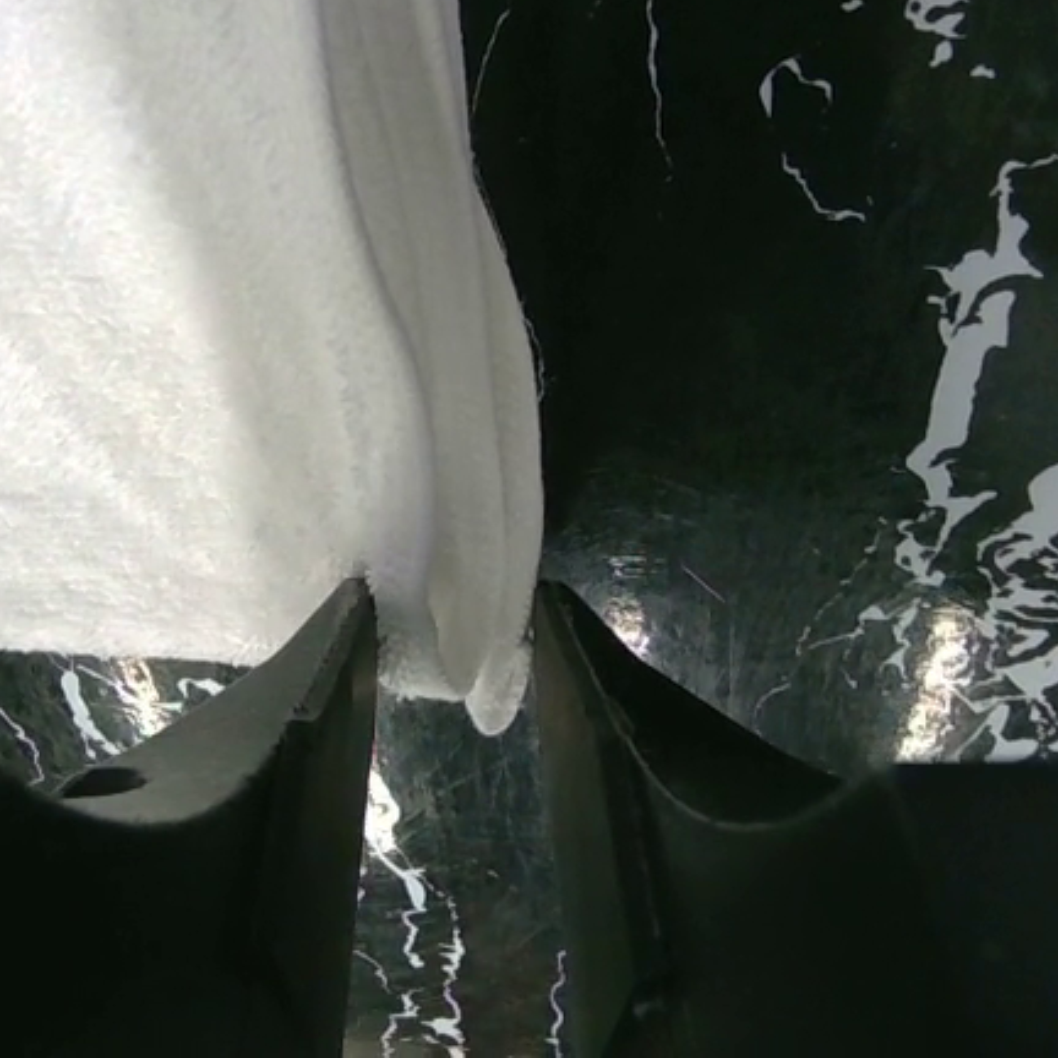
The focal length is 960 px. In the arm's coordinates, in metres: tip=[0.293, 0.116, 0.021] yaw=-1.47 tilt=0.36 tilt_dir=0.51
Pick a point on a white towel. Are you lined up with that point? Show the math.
White towel: at (99, 334)
Where the gripper would land: (460, 578)
Gap right in the image ≈ -0.055 m
Gap up in the image ≈ 0.039 m
Image right, in the arm's axes = (cos(yaw), sin(yaw)) = (cos(-1.47), sin(-1.47)) = (0.101, -0.995)
Image up, in the arm's axes = (-sin(yaw), cos(yaw)) = (0.995, 0.101)
Move = gap right * image right + gap up * image up = -0.055 * (0.101, -0.995) + 0.039 * (0.995, 0.101) = (0.033, 0.059) m
Target = tip + move = (0.293, 0.116) + (0.033, 0.059) = (0.326, 0.175) m
Distance to move = sqrt(0.033^2 + 0.059^2) = 0.068 m
Lined up (within 0.02 m)? 0.068 >= 0.02, so no
